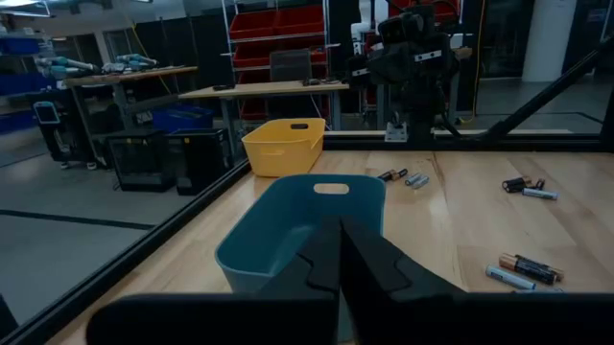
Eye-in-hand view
From the camera's view, compared with the bin @ [261, 244], is the long silver-and-blue cylindrical battery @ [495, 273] right or left?
Right.
Hey, if I nudge the gripper 100 mm forward, are the fingertips going to end up past the long silver-and-blue cylindrical battery? Answer yes or no.
No.
Moving forward 500 mm, would the gripper's fingertips go farther than the bin @ [261, 244]? Answer yes or no.
Yes.
